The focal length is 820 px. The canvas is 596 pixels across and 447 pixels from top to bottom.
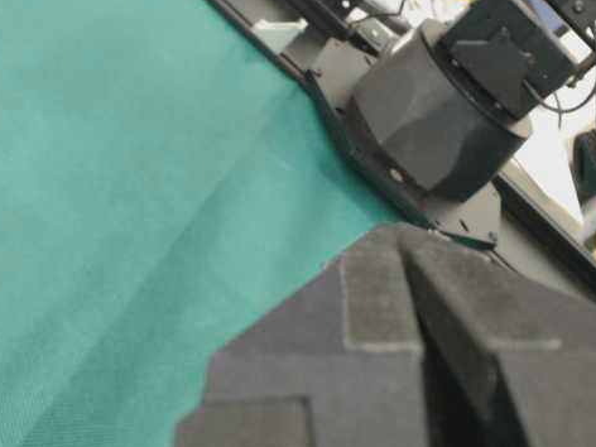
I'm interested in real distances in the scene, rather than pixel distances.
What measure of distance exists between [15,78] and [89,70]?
0.054 m

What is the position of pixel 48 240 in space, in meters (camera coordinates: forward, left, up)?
(0.337, 0.102, -0.007)

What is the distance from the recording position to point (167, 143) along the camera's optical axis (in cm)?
44.2

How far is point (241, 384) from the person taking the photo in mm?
77

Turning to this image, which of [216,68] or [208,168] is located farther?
[216,68]

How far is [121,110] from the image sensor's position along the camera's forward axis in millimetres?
431

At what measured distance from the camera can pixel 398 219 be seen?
584mm

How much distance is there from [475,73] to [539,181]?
0.545 metres

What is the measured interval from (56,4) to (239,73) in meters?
0.139

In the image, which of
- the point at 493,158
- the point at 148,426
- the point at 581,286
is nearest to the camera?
the point at 148,426

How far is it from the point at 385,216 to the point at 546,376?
496 millimetres

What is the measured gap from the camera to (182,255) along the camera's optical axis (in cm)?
39.0

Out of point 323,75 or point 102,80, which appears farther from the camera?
point 323,75

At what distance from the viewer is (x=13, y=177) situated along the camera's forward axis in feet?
1.135

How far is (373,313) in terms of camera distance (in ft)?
0.312

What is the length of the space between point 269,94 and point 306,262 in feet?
0.507

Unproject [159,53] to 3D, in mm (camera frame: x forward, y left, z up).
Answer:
(497, 83, 103)

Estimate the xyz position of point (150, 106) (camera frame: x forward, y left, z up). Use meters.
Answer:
(0.453, 0.081, 0.064)

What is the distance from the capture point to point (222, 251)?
415 mm

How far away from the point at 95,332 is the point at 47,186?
7.4 centimetres

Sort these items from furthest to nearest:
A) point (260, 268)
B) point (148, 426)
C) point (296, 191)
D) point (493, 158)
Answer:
point (493, 158) > point (296, 191) > point (260, 268) > point (148, 426)

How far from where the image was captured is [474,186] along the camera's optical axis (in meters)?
0.622

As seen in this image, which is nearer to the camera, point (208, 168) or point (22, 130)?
point (22, 130)
